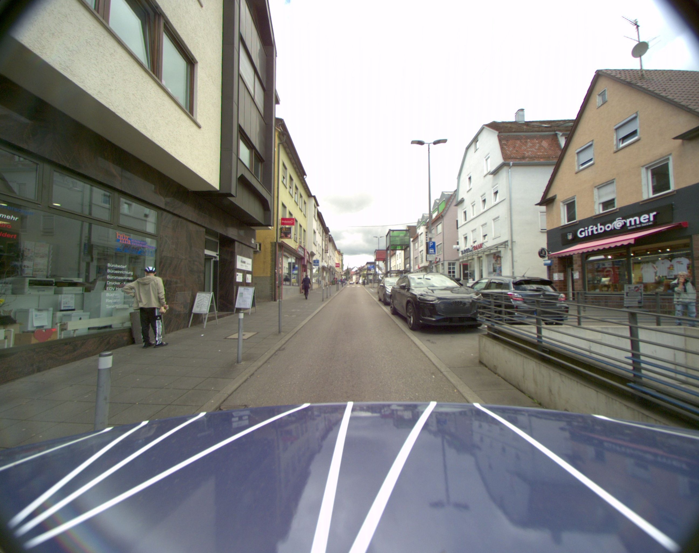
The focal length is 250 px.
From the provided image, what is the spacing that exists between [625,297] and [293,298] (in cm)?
1735

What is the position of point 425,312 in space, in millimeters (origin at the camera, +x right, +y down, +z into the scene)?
(1887, 842, 6183)

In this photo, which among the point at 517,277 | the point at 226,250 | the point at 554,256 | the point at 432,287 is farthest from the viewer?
the point at 517,277

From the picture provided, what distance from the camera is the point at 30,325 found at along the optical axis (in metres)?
4.27

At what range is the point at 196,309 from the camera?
7.10 metres

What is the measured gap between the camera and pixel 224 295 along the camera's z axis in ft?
31.6

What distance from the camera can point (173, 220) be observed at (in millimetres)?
6436

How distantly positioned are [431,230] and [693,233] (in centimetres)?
3144

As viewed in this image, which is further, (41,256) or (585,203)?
(585,203)

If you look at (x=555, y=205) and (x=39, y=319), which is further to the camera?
(x=555, y=205)

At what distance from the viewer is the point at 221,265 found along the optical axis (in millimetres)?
9674

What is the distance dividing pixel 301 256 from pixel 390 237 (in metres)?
7.62

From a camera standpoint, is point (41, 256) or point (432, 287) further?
point (432, 287)

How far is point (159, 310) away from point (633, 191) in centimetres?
1788

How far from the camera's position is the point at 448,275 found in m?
33.5

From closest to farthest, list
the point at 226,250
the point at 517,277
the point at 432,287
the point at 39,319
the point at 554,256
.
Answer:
the point at 39,319 → the point at 432,287 → the point at 226,250 → the point at 554,256 → the point at 517,277

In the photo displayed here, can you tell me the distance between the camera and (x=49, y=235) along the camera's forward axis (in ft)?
24.5

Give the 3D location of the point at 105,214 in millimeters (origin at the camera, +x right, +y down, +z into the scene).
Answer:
(-5740, -1512, 5733)

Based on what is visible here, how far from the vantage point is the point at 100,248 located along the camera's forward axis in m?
7.30

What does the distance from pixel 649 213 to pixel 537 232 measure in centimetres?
963

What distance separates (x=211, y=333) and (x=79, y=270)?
440cm

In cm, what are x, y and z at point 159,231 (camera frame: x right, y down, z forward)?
(-467, -117, 599)

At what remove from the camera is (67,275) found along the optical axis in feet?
24.0
